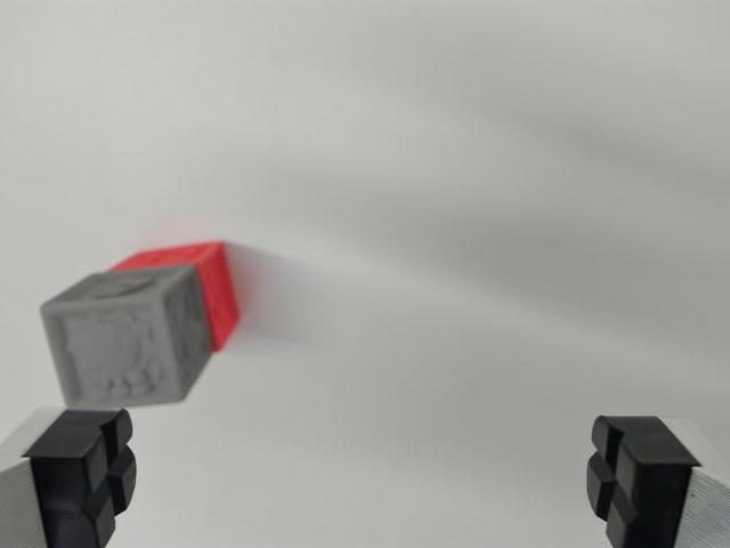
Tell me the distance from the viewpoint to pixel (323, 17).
0.323 m.
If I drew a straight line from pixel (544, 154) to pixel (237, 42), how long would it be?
0.188 m.
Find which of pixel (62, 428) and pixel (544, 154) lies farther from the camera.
Pixel (544, 154).
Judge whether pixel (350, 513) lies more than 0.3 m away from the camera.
Yes.
